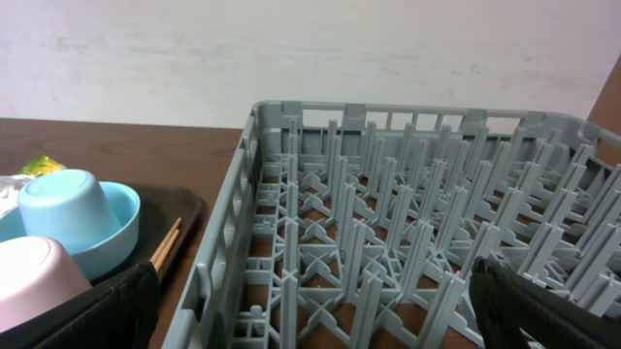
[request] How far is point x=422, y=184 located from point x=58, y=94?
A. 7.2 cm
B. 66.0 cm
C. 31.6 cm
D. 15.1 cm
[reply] B.
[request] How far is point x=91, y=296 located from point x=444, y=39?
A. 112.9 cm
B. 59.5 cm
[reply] B.
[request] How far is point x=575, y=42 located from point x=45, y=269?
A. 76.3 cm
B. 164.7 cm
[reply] A.
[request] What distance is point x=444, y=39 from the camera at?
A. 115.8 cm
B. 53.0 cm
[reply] B.
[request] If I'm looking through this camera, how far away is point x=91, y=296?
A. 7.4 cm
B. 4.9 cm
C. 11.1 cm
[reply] A.
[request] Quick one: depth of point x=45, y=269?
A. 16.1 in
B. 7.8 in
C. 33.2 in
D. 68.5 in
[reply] B.
